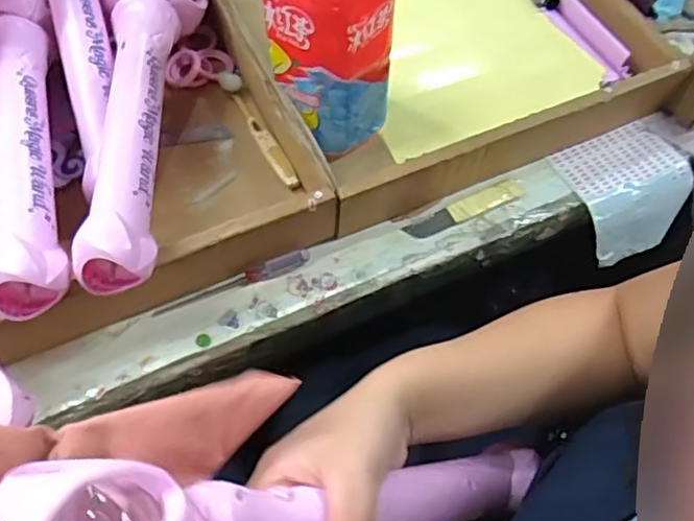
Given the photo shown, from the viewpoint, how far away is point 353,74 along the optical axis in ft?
1.53

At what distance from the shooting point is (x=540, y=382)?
390mm

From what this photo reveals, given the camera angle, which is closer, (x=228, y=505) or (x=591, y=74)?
(x=228, y=505)

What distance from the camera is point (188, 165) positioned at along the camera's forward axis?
0.53m

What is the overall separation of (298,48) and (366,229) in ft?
0.49

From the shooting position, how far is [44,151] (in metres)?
0.44

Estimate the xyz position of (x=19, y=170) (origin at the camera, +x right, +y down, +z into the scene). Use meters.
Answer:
(-0.215, -0.059, 0.421)

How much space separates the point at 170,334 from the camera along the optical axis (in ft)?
1.52

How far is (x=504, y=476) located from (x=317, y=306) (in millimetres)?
178

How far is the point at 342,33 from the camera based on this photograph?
43.3 centimetres

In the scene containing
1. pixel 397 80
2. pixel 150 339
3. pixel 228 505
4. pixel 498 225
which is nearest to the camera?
pixel 228 505

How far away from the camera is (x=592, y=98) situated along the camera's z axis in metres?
0.53

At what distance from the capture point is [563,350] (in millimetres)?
393

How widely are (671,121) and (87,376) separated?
54.3 cm

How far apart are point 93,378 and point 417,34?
16.65 inches

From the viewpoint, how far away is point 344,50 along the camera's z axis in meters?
0.44

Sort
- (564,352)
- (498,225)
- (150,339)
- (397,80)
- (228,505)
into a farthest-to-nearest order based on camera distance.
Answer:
(397,80), (498,225), (150,339), (564,352), (228,505)

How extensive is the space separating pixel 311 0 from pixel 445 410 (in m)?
0.28

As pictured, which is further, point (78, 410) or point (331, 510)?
point (78, 410)

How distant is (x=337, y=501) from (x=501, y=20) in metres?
0.51

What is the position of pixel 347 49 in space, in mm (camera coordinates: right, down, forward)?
(0, -147, 443)

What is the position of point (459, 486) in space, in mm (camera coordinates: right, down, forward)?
(68, 136, 378)
